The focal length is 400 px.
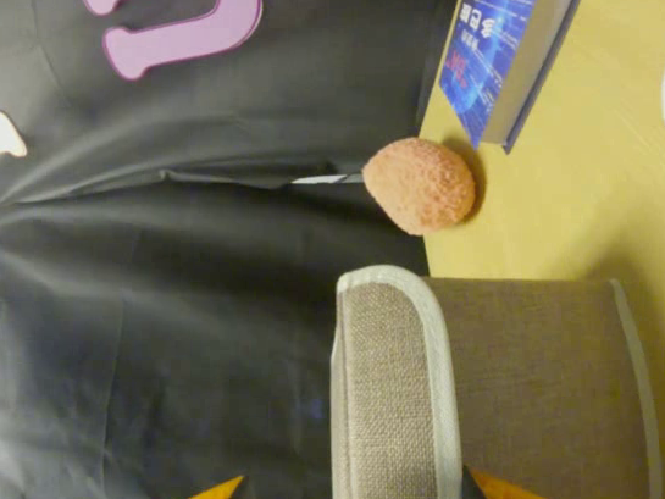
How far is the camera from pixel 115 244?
824 millimetres

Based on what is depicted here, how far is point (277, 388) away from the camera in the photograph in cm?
62.2

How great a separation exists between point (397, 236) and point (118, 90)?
67.6 centimetres

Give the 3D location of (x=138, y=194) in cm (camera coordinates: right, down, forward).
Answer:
(-46.9, -17.4, 89.7)

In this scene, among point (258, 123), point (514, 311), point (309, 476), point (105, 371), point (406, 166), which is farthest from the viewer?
point (258, 123)

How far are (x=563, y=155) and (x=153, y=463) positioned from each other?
75.6 centimetres

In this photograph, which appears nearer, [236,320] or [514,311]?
[514,311]

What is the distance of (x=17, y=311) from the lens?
73.5 cm

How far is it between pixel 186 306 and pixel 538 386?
2.218 feet

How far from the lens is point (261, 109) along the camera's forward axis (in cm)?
75.4

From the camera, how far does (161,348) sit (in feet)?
2.214

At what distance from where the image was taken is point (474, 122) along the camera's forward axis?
367 mm

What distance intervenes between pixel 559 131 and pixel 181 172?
31.90 inches

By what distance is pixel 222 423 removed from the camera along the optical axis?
23.20 inches

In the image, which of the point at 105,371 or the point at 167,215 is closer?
the point at 105,371

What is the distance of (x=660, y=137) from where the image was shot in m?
0.170

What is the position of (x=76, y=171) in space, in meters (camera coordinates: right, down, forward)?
(-0.631, -0.259, 0.841)

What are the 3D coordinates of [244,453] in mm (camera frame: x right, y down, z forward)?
(-150, 370, 558)

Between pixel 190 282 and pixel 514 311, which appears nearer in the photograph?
pixel 514 311

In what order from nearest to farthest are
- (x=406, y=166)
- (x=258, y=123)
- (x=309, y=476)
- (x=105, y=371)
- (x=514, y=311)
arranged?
(x=514, y=311) → (x=406, y=166) → (x=309, y=476) → (x=105, y=371) → (x=258, y=123)

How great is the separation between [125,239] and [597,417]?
3.009 ft

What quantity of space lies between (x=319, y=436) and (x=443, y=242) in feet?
1.311

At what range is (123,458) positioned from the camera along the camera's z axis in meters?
0.551
